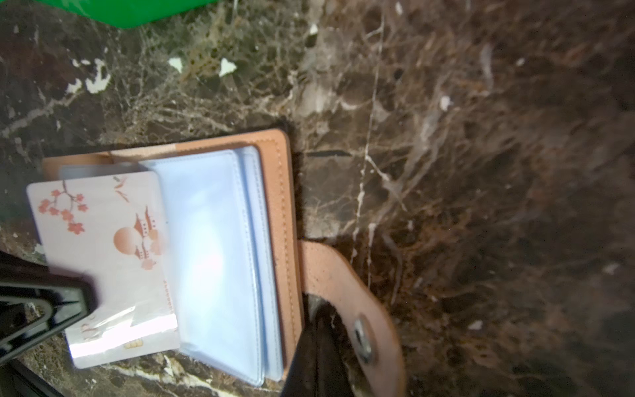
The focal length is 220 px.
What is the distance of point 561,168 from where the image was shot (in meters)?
0.06

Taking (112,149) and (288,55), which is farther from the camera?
(112,149)

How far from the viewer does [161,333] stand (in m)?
0.12

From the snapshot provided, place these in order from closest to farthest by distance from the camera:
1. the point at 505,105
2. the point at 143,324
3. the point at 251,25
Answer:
the point at 505,105
the point at 251,25
the point at 143,324

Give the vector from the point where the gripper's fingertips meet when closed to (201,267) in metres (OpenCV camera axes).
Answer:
(-0.051, -0.024, 0.007)

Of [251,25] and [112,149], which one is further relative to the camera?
[112,149]

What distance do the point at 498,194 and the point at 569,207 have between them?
0.02 m

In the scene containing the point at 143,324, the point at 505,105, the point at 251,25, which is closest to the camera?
the point at 505,105

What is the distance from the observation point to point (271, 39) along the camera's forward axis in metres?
0.08

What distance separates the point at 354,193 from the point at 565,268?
64 mm

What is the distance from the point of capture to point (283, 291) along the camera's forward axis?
0.09m

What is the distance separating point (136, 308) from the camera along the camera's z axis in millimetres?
113

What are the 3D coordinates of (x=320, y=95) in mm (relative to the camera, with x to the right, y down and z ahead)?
(2, -37, 80)

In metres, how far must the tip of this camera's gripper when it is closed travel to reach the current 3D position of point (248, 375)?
0.04

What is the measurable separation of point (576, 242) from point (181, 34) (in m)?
0.16

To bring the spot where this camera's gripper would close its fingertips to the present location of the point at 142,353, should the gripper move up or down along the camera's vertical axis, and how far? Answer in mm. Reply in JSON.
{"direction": "down", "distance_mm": 22}

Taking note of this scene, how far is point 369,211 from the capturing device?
8.1 centimetres

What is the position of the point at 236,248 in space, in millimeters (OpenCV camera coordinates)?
(-33, 17, 92)

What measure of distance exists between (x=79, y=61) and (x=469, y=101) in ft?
0.62

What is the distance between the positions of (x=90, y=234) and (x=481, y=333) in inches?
6.61

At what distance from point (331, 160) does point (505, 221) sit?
5.8 centimetres

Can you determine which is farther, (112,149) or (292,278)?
(112,149)

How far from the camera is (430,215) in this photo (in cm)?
7.4

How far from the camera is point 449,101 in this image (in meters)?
0.07

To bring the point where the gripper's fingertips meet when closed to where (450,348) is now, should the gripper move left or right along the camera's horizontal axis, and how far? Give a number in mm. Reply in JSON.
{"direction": "right", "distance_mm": 49}

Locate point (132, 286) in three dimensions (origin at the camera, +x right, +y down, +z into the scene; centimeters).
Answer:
(-9.2, 3.8, 11.1)

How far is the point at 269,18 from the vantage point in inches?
3.22
